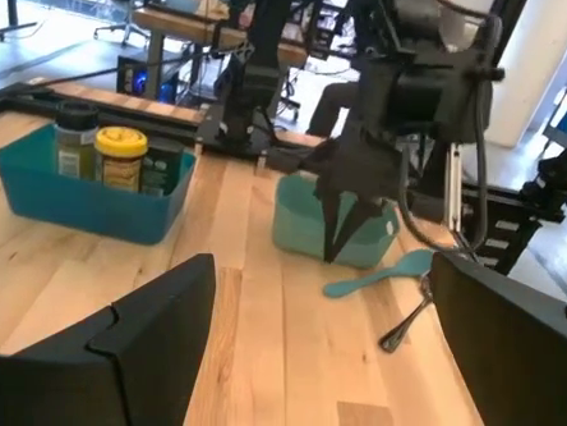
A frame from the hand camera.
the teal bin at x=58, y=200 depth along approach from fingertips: 30 cm
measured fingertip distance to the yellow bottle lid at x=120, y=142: 36 cm
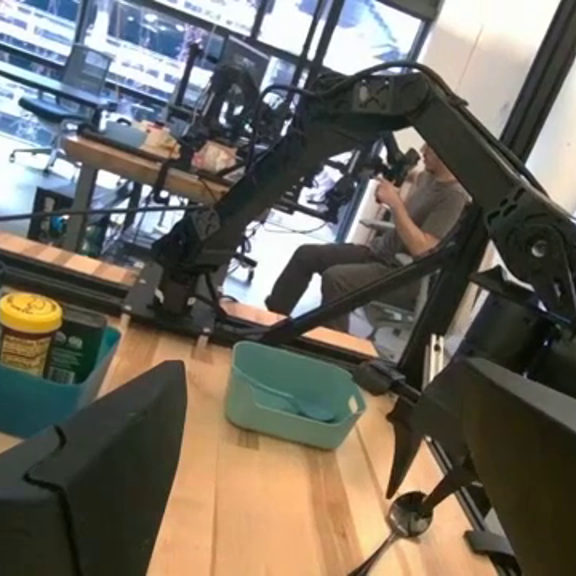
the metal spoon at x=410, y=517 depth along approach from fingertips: 30 cm
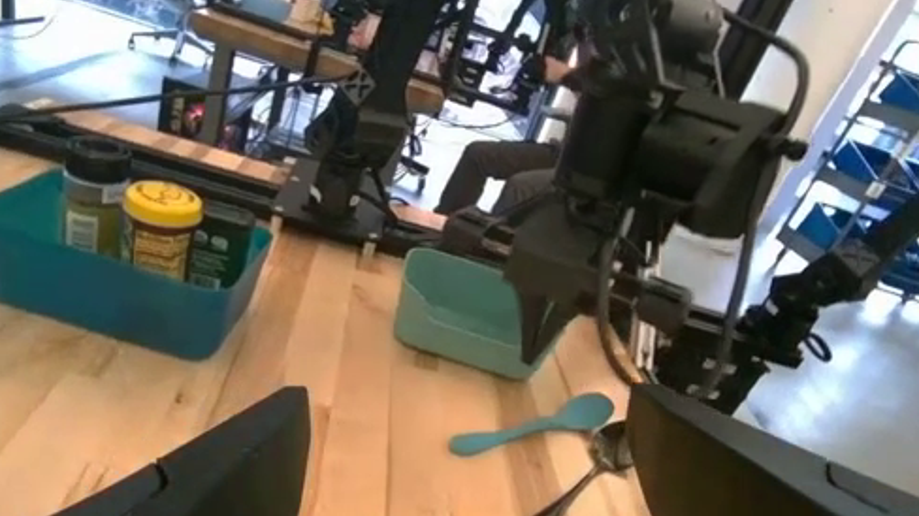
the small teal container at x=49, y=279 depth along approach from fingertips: 30 cm
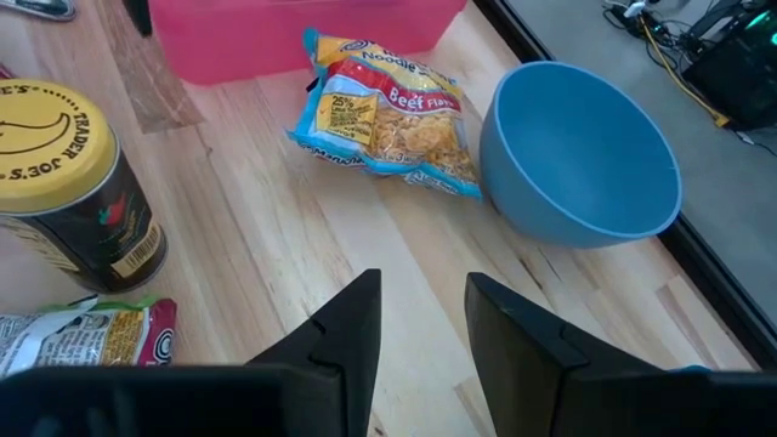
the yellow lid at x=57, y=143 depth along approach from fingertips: 4 cm
